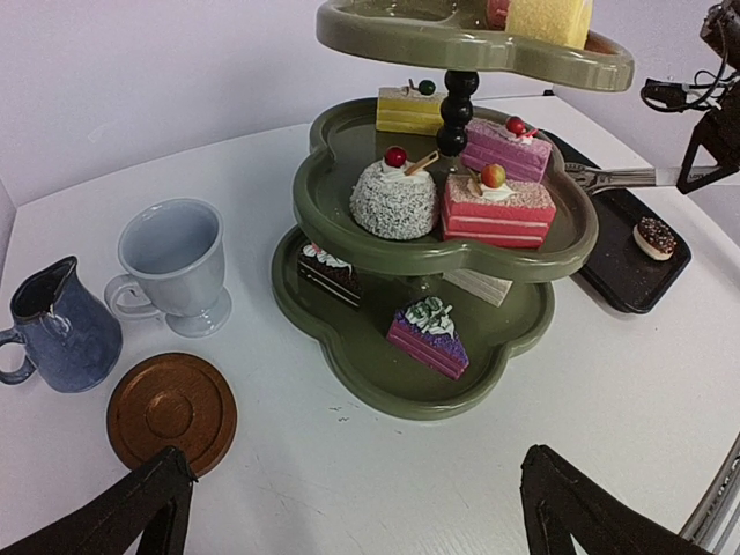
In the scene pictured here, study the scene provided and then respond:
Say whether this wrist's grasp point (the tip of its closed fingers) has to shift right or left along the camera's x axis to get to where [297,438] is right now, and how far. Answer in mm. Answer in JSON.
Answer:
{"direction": "left", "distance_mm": 46}

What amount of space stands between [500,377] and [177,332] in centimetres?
28.6

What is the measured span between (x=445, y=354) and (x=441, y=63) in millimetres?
223

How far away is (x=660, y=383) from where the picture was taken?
1.050 ft

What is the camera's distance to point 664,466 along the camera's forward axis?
260 millimetres

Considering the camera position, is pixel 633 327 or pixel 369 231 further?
pixel 633 327

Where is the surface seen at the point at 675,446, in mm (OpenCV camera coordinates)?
(313, 174, 272)

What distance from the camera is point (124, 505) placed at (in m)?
0.060

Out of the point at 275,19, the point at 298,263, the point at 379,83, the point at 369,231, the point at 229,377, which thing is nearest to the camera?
the point at 369,231

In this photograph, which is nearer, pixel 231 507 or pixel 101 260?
pixel 231 507

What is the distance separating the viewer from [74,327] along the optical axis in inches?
10.11

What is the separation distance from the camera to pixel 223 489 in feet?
0.801

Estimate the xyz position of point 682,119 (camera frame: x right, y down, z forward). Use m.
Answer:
(0.668, -0.311, 0.577)

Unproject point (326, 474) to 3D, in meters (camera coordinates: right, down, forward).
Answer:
(-0.024, 0.149, 0.260)

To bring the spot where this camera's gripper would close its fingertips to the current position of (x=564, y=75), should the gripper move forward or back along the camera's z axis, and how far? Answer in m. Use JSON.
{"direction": "forward", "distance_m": 0.051}

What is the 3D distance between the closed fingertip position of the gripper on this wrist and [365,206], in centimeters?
16.4

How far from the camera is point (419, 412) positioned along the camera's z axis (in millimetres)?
288

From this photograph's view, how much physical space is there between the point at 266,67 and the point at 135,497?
0.576m

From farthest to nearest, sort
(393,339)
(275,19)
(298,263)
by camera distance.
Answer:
1. (275,19)
2. (298,263)
3. (393,339)

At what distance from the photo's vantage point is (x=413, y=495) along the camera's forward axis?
25.3 cm

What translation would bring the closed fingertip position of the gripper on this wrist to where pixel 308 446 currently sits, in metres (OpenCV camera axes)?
(-0.038, 0.080, 0.181)

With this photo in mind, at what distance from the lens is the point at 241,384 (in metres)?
0.303

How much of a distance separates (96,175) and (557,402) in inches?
25.94

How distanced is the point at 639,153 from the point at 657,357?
0.594m

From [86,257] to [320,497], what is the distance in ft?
1.183

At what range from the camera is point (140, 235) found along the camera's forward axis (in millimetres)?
287

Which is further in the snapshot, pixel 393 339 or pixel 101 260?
pixel 101 260
